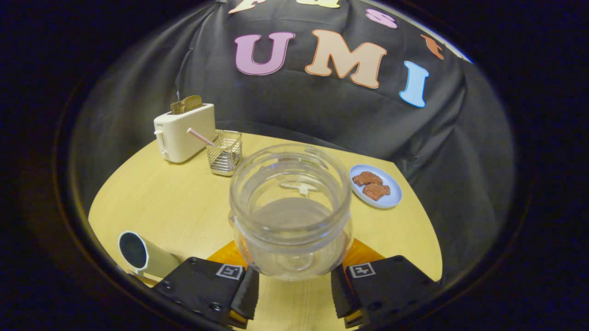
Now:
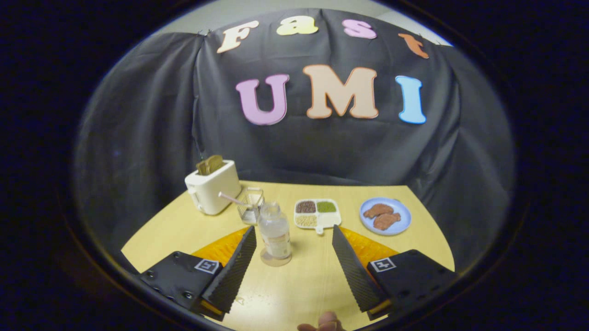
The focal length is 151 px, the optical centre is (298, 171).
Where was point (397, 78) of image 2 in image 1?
[406, 62]
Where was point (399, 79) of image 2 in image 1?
[407, 63]
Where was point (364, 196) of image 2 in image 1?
[352, 161]
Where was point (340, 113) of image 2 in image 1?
[340, 75]
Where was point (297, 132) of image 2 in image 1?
[289, 87]
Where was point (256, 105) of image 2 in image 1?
[251, 56]
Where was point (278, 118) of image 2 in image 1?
[271, 70]
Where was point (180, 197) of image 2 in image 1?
[148, 146]
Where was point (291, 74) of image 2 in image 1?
[299, 33]
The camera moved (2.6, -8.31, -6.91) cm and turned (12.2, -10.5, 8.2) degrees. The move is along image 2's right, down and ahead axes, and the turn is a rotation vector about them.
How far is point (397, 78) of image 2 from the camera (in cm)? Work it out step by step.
Same point in image 1: (406, 62)
Lens distortion: too large to triangulate
Depth ≈ 48.6 cm
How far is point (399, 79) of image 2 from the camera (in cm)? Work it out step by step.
Same point in image 1: (407, 63)
Lens distortion: too large to triangulate
Depth ≈ 48.6 cm
